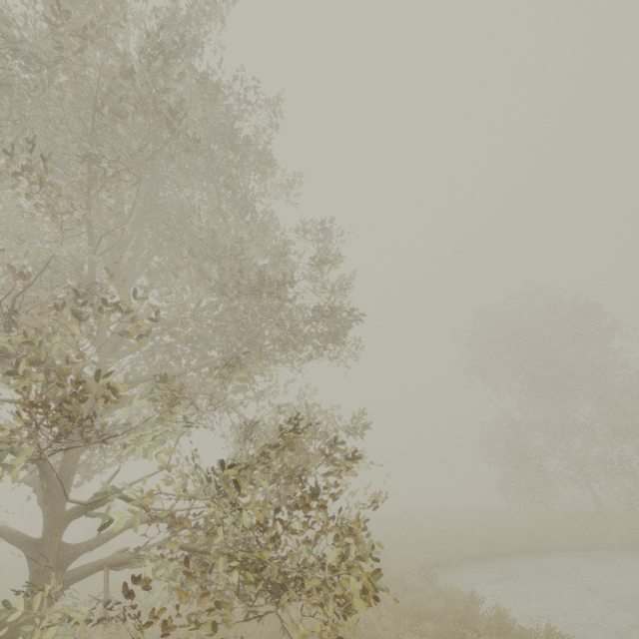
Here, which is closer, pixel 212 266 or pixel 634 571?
pixel 212 266

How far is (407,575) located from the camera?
38.5 feet

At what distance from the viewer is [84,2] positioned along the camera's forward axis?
6285 millimetres

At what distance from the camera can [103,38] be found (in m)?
5.09

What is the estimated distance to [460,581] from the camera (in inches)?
500

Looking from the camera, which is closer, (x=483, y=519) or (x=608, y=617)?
(x=608, y=617)

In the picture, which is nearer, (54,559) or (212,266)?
(54,559)

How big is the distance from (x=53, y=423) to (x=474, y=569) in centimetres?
1746

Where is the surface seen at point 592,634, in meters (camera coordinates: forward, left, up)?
(8.34, -7.12, -8.22)

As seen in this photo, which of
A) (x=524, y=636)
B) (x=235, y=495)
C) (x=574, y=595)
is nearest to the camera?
(x=235, y=495)

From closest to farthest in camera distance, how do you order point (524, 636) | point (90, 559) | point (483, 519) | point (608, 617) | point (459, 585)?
point (524, 636)
point (608, 617)
point (459, 585)
point (90, 559)
point (483, 519)

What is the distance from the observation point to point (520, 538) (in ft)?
54.8

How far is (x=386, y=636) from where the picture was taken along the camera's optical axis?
7590mm

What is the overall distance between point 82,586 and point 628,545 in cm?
2556

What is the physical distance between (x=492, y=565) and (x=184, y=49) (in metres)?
21.3

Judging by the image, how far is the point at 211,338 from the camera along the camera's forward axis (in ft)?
32.1

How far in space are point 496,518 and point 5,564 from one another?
33.8m

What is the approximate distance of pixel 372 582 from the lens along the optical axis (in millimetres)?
3725

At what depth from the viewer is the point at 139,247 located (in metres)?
8.05

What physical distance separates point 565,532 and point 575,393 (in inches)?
351

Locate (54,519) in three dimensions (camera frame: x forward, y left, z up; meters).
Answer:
(5.23, 4.34, -3.28)

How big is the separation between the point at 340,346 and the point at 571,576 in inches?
557
